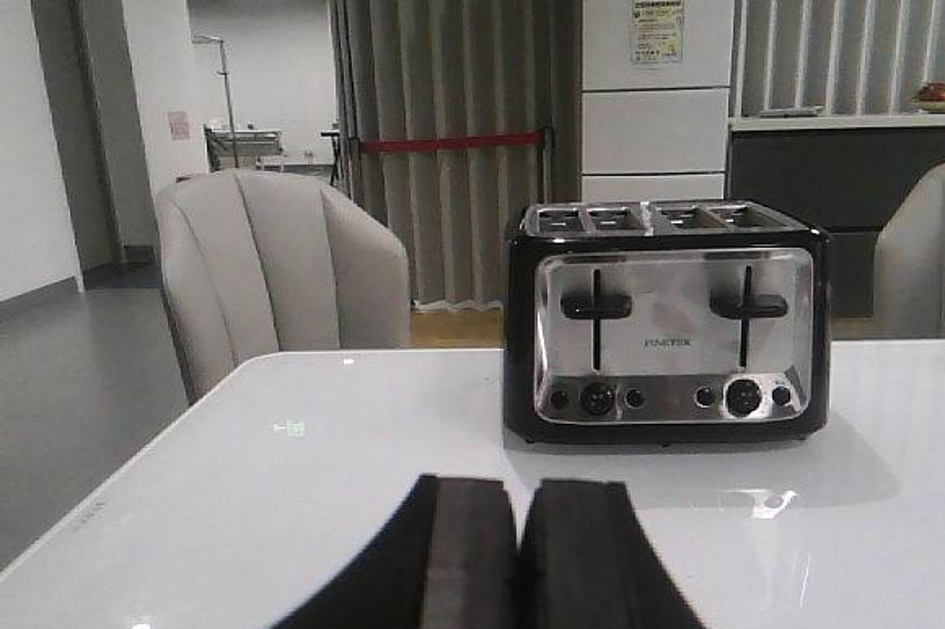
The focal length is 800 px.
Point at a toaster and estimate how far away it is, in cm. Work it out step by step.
Location: (668, 321)
Opposite edges: (505, 321), (828, 321)
Span in pixels = 828 - 505 = 323 px
True span ≈ 25.0 cm
Distance = focal length · true span / span in pixels = 800 · 25.0 / 323 = 61.9 cm
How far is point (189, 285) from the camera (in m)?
1.44
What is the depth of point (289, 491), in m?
0.60
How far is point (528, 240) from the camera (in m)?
0.62
